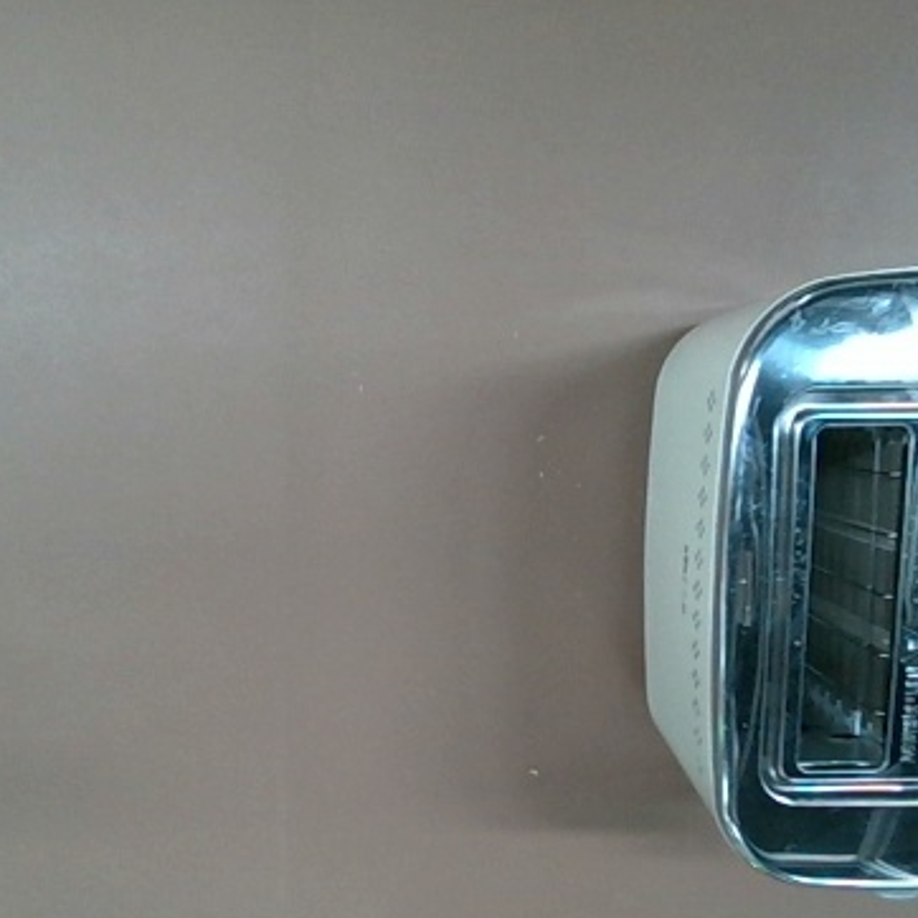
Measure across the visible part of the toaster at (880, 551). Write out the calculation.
Actual size: about 25.0 cm
Opposite edges: (862, 885), (896, 272)
Apparent size = sqrt((896 - 862)^2 + (885 - 272)^2) = 614 px
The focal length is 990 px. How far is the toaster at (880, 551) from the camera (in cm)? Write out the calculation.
Depth = focal length * actual size / apparent size = 990 * 25.0 / 614 = 40.3 cm
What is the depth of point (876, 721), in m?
0.408
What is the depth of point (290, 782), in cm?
59.8
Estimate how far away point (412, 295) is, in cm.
54.3
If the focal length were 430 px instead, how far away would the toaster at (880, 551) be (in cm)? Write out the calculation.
Depth = focal length * actual size / apparent size = 430 * 25.0 / 614 = 17.5 cm
